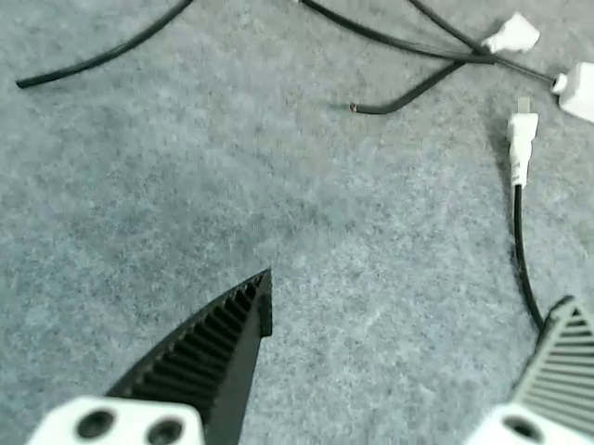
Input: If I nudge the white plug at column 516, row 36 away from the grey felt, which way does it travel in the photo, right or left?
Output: right
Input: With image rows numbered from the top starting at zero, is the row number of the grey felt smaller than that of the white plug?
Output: no
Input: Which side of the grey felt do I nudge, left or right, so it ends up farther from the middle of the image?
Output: right
